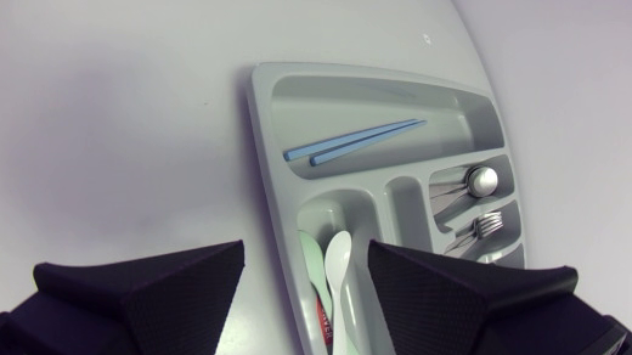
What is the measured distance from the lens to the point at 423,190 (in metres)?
0.207

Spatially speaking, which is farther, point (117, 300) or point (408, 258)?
point (408, 258)

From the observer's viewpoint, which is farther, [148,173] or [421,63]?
[421,63]

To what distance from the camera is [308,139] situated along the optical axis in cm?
21.3

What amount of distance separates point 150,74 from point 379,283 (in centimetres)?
18.7

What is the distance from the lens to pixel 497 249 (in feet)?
0.966

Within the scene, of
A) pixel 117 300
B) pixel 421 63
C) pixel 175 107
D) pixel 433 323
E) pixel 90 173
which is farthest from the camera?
pixel 421 63

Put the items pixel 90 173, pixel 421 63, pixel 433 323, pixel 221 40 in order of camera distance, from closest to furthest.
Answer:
pixel 433 323 < pixel 90 173 < pixel 221 40 < pixel 421 63

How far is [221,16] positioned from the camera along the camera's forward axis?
0.195m

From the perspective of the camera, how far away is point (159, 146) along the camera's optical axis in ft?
0.504

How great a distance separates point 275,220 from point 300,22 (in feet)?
0.640

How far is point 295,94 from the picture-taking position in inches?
7.92

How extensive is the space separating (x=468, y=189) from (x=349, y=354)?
0.254 meters

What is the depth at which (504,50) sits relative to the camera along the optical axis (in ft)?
1.592

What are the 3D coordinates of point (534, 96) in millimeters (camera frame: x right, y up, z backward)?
(481, 176, -448)

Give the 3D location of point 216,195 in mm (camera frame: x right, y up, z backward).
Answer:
(-63, -11, -169)

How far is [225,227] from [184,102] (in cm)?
8.9

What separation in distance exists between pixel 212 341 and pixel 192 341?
0.016 metres

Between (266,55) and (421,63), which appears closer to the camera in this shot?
(266,55)

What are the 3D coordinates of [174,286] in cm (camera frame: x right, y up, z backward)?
(-3.6, -2.8, -6.0)

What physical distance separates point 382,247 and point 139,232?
0.442 feet

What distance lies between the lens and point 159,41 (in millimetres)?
163

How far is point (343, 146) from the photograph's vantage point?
22.3cm
